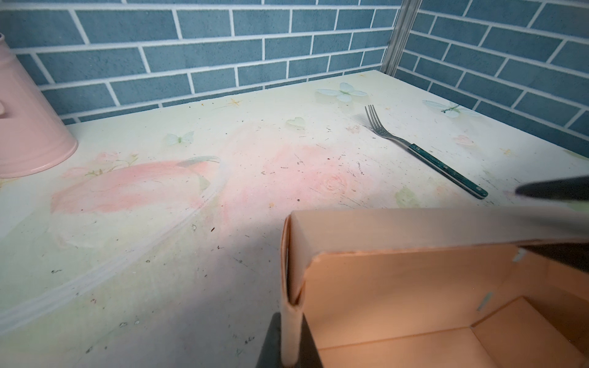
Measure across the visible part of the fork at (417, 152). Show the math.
Actual span ≈ 21.0 cm
Endpoints: (366, 113), (479, 199)
Apparent span = √((479 - 366)² + (199 - 113)²) = 142 px
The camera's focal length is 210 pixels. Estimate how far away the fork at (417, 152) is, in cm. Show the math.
Distance from the camera = focal length · actual span / apparent span = 210 · 21.0 / 142 = 31.1 cm
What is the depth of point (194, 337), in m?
0.153
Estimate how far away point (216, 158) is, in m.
0.295
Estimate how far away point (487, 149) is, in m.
0.361
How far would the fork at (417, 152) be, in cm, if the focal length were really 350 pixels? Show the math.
Distance from the camera = focal length · actual span / apparent span = 350 · 21.0 / 142 = 51.8 cm
